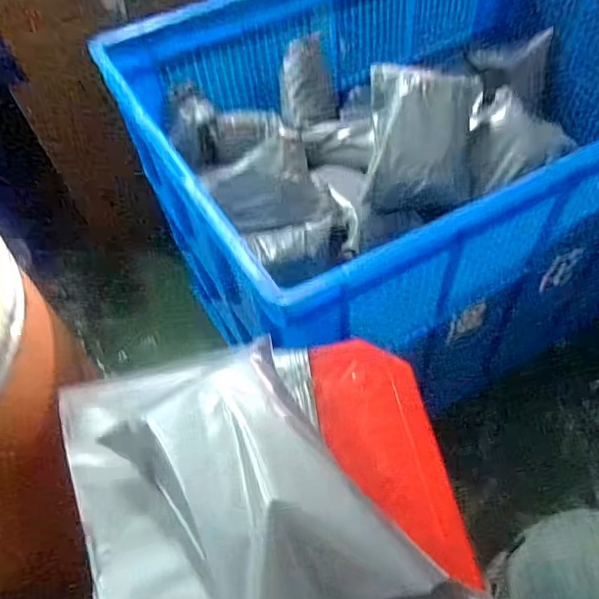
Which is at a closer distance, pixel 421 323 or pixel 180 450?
pixel 180 450

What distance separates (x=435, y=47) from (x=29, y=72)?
0.845 metres

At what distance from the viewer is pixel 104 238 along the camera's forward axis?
1260 millimetres

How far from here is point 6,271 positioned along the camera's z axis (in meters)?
0.527

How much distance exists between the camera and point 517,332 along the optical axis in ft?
3.031

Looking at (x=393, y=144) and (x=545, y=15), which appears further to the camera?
(x=545, y=15)

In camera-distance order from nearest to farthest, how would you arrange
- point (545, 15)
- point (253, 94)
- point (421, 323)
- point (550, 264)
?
point (421, 323) → point (550, 264) → point (253, 94) → point (545, 15)

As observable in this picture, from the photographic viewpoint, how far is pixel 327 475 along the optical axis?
0.329 metres

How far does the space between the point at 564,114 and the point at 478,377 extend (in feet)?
2.107

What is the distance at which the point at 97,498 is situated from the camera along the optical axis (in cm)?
41.2

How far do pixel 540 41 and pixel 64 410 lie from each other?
1185mm

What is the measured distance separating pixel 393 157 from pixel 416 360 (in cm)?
28.9

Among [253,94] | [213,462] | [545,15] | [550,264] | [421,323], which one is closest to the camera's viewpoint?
[213,462]

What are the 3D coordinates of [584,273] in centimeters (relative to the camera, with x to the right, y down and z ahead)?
(52.6, -4.0, 93.6)

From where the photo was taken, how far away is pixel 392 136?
0.733 metres

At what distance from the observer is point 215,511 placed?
323 mm

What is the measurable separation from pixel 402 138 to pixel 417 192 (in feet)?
0.233

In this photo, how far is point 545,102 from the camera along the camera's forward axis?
1.209m

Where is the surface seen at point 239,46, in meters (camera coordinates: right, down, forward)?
(-0.095, -0.415, 0.991)

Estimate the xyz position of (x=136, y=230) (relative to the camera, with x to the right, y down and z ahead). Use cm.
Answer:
(-36.5, -13.7, 125.3)

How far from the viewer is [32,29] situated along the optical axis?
42.54 inches

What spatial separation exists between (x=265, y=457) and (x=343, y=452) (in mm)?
108

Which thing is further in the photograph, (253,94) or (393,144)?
(253,94)
